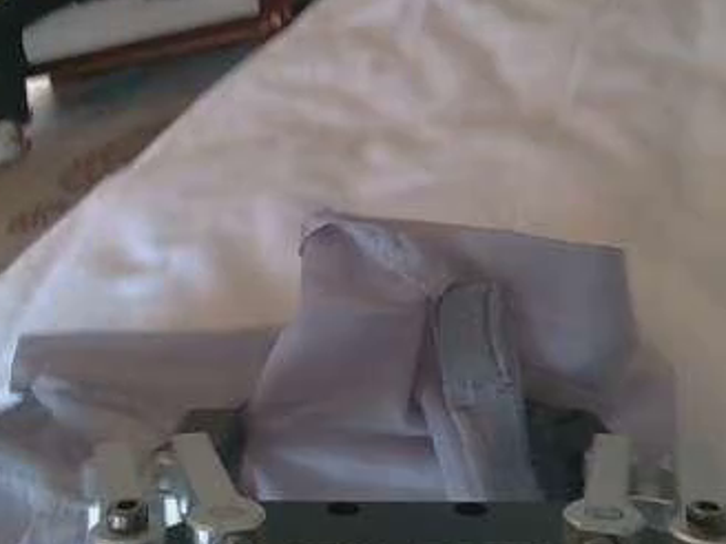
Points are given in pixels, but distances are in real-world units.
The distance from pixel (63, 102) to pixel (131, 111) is 69 cm.
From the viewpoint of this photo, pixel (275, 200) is 58 cm away.
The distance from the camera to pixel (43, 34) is 346 cm.
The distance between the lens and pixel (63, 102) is 393 cm.
